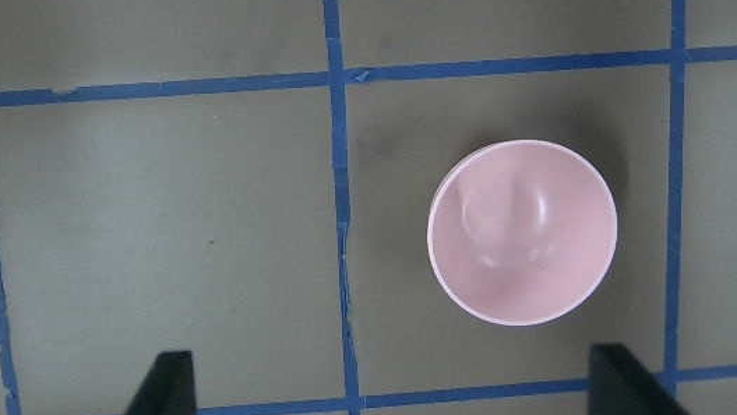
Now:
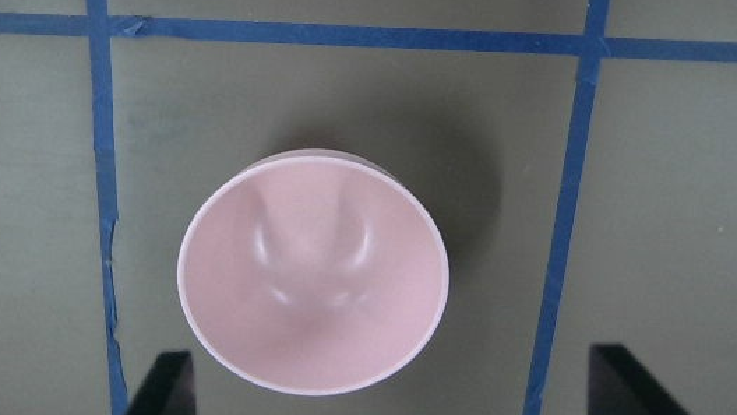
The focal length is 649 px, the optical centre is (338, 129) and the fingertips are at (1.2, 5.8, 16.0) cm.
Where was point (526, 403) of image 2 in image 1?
[666, 340]
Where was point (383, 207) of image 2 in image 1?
[557, 178]
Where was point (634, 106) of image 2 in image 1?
[712, 95]
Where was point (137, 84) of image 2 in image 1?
[364, 116]
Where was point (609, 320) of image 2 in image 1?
[718, 264]
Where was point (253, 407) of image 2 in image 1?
[460, 365]
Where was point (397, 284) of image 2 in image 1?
[571, 240]
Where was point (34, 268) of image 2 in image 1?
[287, 268]
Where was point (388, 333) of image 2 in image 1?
[571, 276]
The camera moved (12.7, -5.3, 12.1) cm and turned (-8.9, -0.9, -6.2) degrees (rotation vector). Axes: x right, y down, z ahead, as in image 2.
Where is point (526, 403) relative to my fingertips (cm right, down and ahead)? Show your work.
Match in image 1: (666, 340)
Lens distortion: small
With the camera's turn undone = (666, 340) rotated by (8.9, 0.9, 6.2) degrees = (646, 267)
Disparity in y = 267 − 403 = -136 px
Pixels from centre = 267 − 129 = 138 px
Depth = (focal length × move down − pixels from centre × move ahead) ÷ disparity = (649 × (-5.3) − 138 × 12.1) ÷ (-136) = (-3439.7 − 1669.8) ÷ (-136) = -5109.5 ÷ (-136) = 37.6 cm
Right of the camera = (x − centre x) × depth ÷ focal length = (526 − 338) × 37.6 ÷ 649 = 10.9 cm
Down from the camera = (y − centre y) × depth ÷ focal length = (403 − 129) × 37.6 ÷ 649 = 15.9 cm
From the fingertips = (right, down, depth) − fingertips = (10.9, 15.9, 37.6) − (1.2, 5.8, 16.0) = (9.7, 10.1, 21.6) cm
Between the fingers? no
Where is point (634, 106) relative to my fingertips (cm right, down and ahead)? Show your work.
Match in image 1: (712, 95)
Lens distortion: small
With the camera's turn undone = (712, 95) rotated by (8.9, 0.9, 6.2) degrees = (739, 34)
Disparity in x = 739 − 634 = 105 px
Pixels from centre = 739 − 338 = 401 px
Depth = (focal length × move right − pixels from centre × move ahead) ÷ disparity = (649 × 12.7 − 401 × 12.1) ÷ 105 = (8242.3 − 4852.1) ÷ 105 = 3390.2 ÷ 105 = 32.3 cm
Right of the camera = (x − centre x) × depth ÷ focal length = (634 − 338) × 32.3 ÷ 649 = 14.7 cm
Down from the camera = (y − centre y) × depth ÷ focal length = (106 − 129) × 32.3 ÷ 649 = -1.1 cm
From the fingertips = (right, down, depth) − fingertips = (14.7, -1.1, 32.3) − (1.2, 5.8, 16.0) = (13.5, -6.9, 16.3) cm
Between the fingers? no
